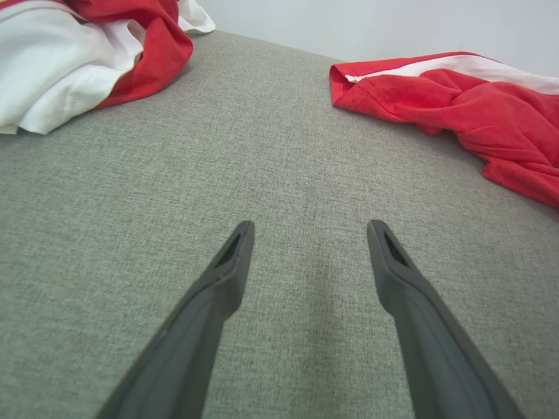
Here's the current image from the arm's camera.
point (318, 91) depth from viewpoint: 25.2 cm
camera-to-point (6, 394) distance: 9.5 cm
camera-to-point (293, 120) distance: 20.8 cm
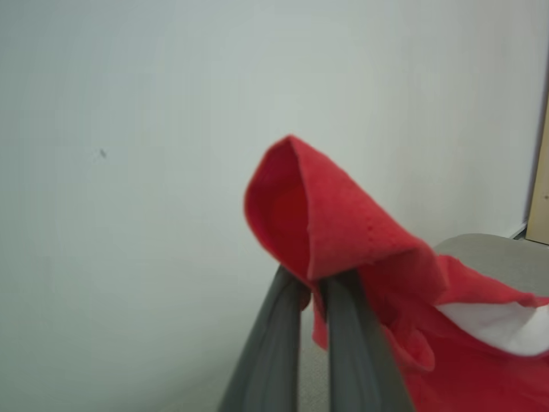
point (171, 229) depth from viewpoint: 38.4 cm
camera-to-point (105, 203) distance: 34.7 cm
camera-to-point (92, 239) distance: 34.1 cm
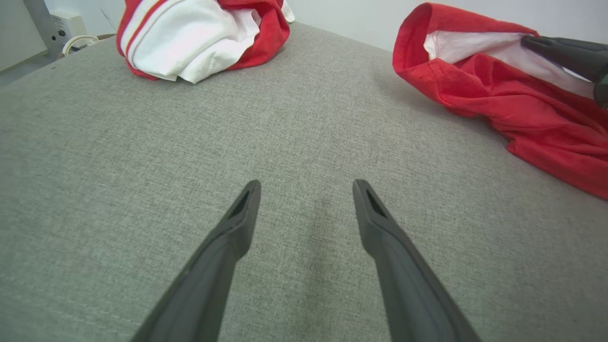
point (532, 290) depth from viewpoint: 13.7 cm
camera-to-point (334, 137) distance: 17.8 cm
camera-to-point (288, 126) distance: 17.6 cm
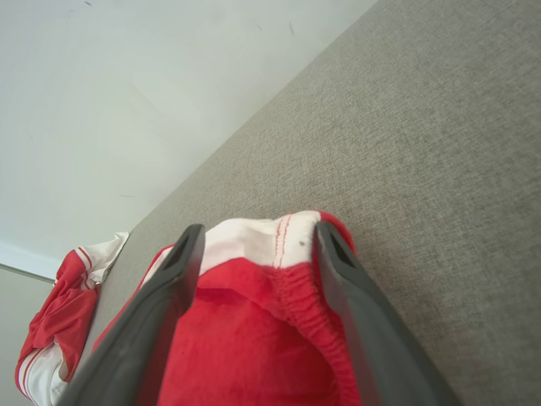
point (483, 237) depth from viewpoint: 9.7 cm
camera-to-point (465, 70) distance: 13.5 cm
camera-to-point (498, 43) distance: 12.8 cm
